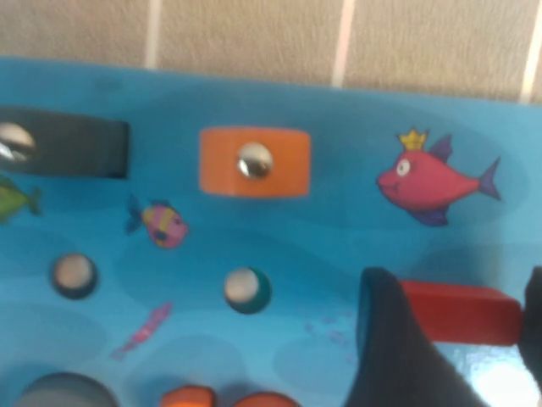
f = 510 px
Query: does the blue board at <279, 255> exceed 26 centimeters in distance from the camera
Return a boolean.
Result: false
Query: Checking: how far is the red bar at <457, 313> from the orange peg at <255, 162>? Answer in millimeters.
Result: approx. 61 millimeters
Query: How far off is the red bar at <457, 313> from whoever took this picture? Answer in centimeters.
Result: approx. 12 centimeters
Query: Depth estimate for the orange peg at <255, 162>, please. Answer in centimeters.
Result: approx. 10 centimeters
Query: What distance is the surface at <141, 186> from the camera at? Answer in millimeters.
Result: approx. 132 millimeters
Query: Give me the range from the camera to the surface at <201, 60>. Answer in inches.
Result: approx. 5 inches
